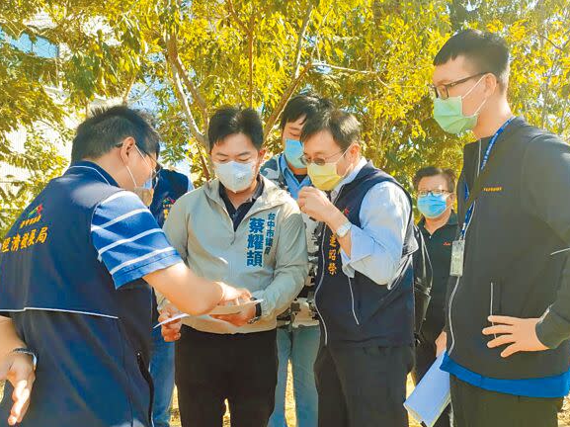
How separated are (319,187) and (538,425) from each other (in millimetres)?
1440

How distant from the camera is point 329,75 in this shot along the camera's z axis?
12.1 metres

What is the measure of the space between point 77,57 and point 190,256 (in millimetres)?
2222

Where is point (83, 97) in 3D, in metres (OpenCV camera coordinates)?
(-2.40, -1.38, 6.67)

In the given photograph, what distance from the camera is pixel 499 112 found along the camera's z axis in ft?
6.68

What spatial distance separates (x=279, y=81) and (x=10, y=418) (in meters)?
5.27

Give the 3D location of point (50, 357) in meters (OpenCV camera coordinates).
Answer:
(-0.68, 0.42, 1.62)

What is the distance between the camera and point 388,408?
2.35m

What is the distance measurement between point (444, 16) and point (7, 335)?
7.68 m

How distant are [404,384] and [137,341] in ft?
4.03

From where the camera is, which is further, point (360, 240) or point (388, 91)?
point (388, 91)

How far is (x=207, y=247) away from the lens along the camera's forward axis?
2841 mm

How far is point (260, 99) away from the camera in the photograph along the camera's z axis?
6388mm

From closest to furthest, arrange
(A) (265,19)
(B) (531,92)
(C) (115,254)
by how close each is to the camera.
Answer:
(C) (115,254)
(A) (265,19)
(B) (531,92)

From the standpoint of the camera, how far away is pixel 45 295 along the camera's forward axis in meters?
1.61

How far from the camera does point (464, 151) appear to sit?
2.13m

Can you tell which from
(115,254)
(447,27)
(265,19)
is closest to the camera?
(115,254)

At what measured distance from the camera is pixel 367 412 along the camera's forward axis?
2.35m

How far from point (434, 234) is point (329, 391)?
171 centimetres

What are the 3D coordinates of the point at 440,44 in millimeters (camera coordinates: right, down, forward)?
(2012, -2184, 7287)

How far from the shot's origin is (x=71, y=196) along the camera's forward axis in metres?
1.68

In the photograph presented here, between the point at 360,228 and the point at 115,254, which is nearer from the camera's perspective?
the point at 115,254

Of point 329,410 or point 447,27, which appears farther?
point 447,27
